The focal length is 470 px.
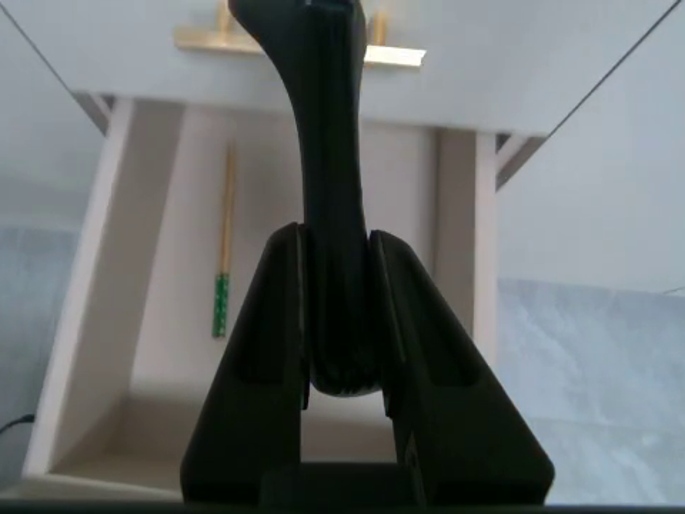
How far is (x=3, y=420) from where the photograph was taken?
0.761 metres

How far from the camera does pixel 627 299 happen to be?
33.83 inches

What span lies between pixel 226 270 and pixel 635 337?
75.4 centimetres

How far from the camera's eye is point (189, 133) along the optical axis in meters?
0.504

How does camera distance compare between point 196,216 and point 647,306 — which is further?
point 647,306

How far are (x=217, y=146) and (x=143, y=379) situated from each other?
26.1 centimetres

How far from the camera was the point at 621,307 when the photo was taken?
86.1 cm

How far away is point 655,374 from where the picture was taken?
86.4cm

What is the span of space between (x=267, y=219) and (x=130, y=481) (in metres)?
0.271

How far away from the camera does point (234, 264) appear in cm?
48.3

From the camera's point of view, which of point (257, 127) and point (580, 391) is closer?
point (257, 127)

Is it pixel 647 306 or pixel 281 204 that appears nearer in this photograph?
pixel 281 204

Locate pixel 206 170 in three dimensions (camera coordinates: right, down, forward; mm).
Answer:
(-149, -94, 498)

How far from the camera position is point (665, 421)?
2.810 ft

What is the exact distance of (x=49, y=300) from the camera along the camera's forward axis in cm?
80.3

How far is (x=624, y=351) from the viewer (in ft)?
2.830

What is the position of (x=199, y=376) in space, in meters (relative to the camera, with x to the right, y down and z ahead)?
(-0.150, 0.124, 0.476)

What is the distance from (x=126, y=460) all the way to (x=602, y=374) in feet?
2.585

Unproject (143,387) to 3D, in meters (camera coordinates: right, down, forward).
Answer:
(-0.208, 0.136, 0.470)

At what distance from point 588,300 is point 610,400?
177 mm

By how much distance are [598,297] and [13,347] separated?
1.042 metres
